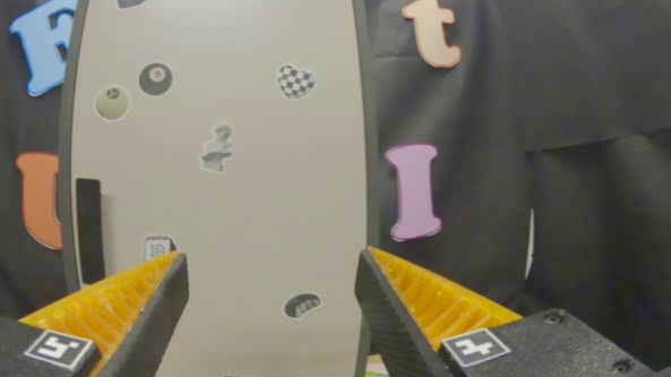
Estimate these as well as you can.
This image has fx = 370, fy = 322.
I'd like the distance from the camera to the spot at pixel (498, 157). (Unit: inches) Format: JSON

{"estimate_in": 48.0}

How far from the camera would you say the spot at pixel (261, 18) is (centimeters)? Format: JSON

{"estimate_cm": 38.4}

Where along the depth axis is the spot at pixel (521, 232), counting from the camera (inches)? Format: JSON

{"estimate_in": 48.8}

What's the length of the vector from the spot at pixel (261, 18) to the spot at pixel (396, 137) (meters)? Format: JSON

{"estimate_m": 0.849}

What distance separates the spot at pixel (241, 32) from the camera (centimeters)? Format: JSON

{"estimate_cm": 37.9}

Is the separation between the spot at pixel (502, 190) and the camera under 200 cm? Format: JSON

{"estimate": true}

